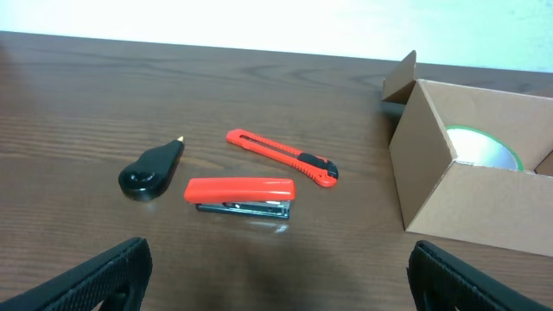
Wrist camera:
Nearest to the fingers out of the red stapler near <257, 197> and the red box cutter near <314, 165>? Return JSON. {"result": "red stapler"}
